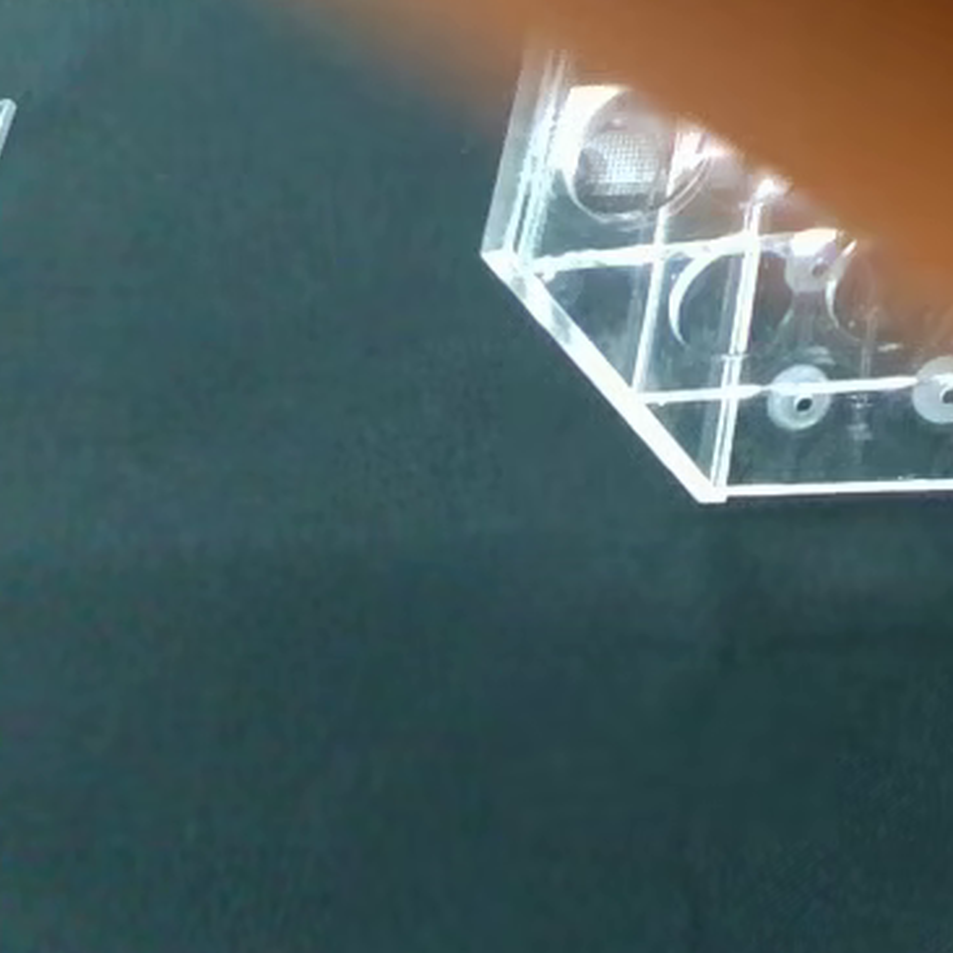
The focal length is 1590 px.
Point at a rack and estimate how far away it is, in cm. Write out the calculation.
Position in the image: (696, 360)
Edge pixels: (730, 500), (878, 265)
Apparent size = sqrt((878 - 730)^2 + (500 - 265)^2) = 278 px
Physical size: about 4.7 cm
Distance from the camera = focal length * physical size / apparent size = 1590 * 4.7 / 278 = 26.9 cm
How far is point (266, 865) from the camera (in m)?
0.262
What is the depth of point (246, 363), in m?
0.314
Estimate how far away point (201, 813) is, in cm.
27.1
